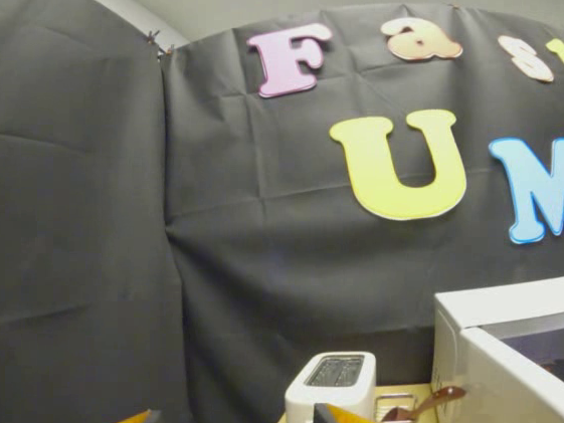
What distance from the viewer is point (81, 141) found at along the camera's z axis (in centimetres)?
65.7

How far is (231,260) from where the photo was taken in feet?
2.71

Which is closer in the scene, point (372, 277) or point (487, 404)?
point (487, 404)

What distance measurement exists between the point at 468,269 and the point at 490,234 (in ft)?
0.39

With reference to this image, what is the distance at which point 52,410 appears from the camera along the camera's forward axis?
0.36 meters

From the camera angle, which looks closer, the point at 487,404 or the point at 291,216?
the point at 487,404

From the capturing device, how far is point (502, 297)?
0.52m

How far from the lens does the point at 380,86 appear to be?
2.924ft

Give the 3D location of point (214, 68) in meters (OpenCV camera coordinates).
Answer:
(-0.218, -0.606, 1.063)

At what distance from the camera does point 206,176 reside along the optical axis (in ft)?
2.97

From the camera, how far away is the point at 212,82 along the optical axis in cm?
103.7

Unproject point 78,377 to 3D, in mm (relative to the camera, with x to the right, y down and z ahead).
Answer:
(-389, 354, 451)

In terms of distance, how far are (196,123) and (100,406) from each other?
36.91 inches

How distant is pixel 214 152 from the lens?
92.8cm

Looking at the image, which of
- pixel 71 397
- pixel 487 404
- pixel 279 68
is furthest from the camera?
pixel 279 68

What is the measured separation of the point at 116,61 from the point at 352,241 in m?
0.94

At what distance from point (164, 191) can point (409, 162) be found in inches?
27.75

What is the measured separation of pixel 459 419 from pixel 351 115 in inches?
33.38

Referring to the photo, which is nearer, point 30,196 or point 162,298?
point 30,196

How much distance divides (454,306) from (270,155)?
0.64m

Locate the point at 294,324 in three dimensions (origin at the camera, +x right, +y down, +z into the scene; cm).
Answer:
(3.7, 32.0, 76.9)

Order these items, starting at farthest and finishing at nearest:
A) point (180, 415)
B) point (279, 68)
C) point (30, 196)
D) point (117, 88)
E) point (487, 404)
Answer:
1. point (279, 68)
2. point (117, 88)
3. point (180, 415)
4. point (30, 196)
5. point (487, 404)

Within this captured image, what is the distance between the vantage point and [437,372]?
0.53 meters
